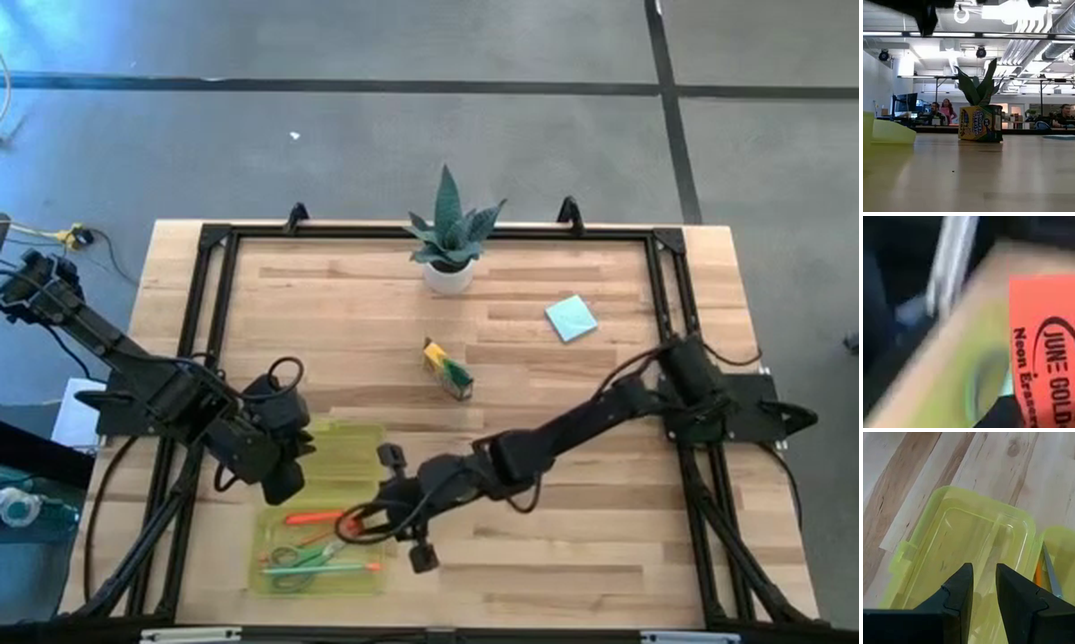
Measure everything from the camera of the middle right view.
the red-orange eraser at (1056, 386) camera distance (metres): 0.097
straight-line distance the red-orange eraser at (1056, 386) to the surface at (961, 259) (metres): 0.306
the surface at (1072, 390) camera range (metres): 0.097
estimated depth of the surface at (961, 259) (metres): 0.395
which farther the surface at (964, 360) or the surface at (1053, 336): surface at (964, 360)
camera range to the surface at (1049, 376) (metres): 0.098
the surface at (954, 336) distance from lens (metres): 0.358
